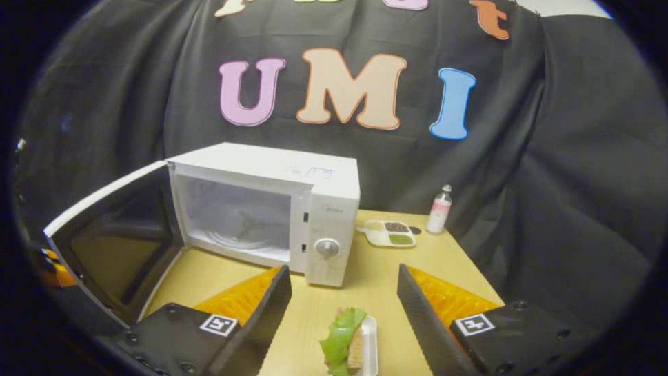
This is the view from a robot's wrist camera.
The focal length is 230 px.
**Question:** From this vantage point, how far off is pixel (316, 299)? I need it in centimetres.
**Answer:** 40.3

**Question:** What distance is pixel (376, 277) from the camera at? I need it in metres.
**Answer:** 0.502

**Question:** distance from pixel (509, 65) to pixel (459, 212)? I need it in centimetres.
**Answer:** 82.8

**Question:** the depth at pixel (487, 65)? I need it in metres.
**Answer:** 0.656

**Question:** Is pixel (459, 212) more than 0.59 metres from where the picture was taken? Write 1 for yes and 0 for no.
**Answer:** 1

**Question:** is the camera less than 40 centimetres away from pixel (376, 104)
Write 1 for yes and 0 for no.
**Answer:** 0

